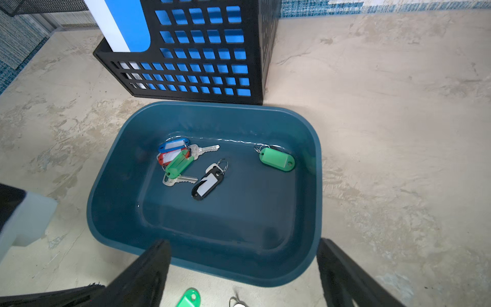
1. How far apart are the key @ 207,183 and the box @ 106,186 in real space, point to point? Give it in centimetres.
Approximately 12.0 cm.
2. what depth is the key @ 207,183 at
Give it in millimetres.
Approximately 243 mm.
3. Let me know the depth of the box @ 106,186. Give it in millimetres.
Approximately 208 mm.
